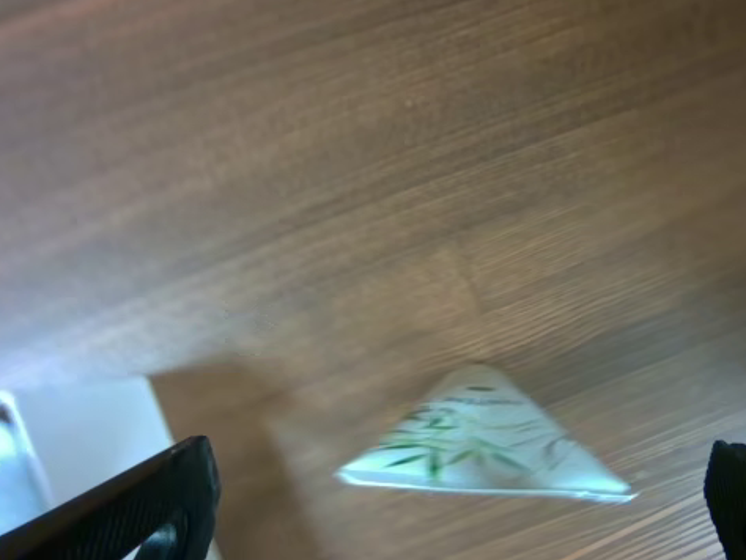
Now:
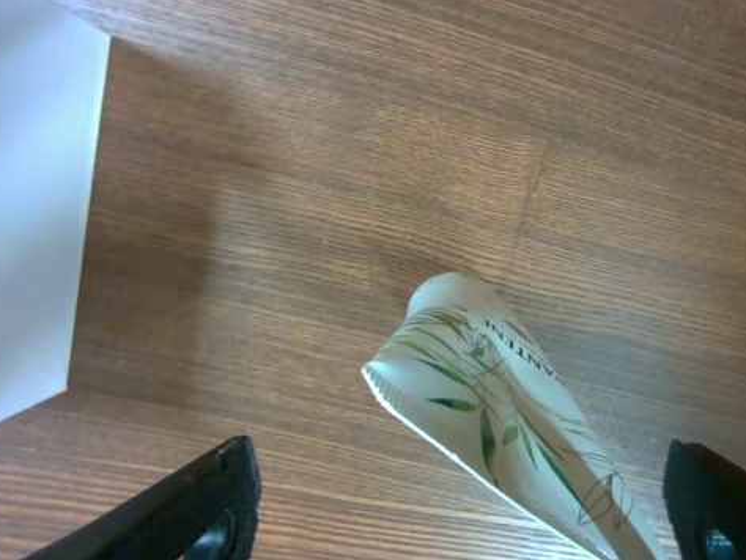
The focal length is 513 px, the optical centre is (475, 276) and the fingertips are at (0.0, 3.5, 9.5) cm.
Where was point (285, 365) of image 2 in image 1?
[388, 518]
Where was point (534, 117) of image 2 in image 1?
[437, 230]
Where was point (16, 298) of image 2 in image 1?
out of view
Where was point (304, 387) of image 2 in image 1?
[412, 524]
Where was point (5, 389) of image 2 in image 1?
out of view
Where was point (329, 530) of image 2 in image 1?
out of view
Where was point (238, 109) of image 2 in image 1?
[248, 365]
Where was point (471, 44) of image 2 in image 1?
[364, 216]
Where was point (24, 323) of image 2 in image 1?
out of view
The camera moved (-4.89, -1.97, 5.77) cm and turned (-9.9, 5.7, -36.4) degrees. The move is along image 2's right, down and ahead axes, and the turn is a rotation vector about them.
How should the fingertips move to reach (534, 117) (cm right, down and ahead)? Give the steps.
In image 1: (437, 230)
Lens distortion: small
With the camera's turn undone = (437, 230) rotated by (9.9, -5.7, 36.4) degrees = (451, 113)
Disparity in x = 451 - 534 = -83 px
Pixels from centre = 451 - 475 = -24 px
Depth = (focal length * move right - pixels from centre * move ahead) / disparity = (513 * (-4.89) - (-24) * 5.77) / (-83) = (-2508.57 - (-138.48)) / (-83) = -2370.09 / (-83) = 28.6 cm
Right of the camera = (x - centre x) * depth / focal length = (534 - 475) * 28.6 / 513 = 3.3 cm
Down from the camera = (y - centre y) * depth / focal length = (117 - 276) * 28.6 / 513 = -8.9 cm
From the fingertips = (right, down, depth) - fingertips = (3.3, -8.9, 28.6) - (0.0, 3.5, 9.5) = (3.3, -12.4, 19.1) cm
Is that point where the fingertips would close? no
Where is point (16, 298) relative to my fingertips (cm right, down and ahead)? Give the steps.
In image 1: out of view, so can't triangulate
Estimated depth ≈ 21.8 cm
Right of the camera ≈ -19.8 cm
Down from the camera ≈ 0.9 cm
From the fingertips = (right, down, depth) - fingertips = (-19.8, 0.9, 21.8) - (0.0, 3.5, 9.5) = (-19.8, -2.6, 12.3) cm
Is that point where the fingertips would close? no
